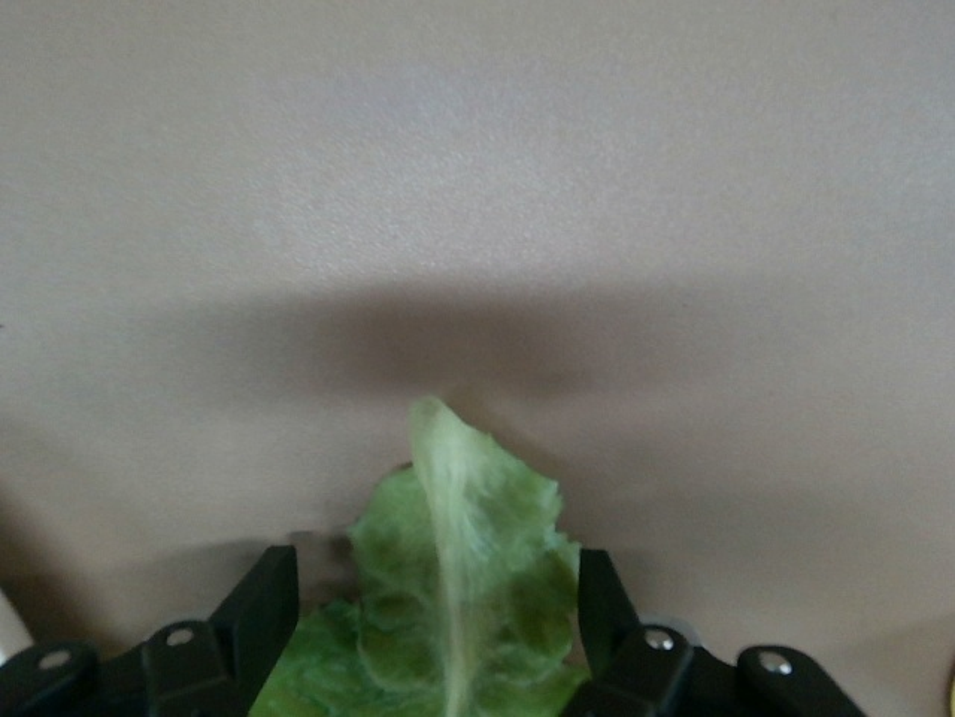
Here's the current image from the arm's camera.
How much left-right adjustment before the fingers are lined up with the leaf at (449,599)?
0.003 meters to the right

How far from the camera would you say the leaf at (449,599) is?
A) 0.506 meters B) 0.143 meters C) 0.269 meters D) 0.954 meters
B)

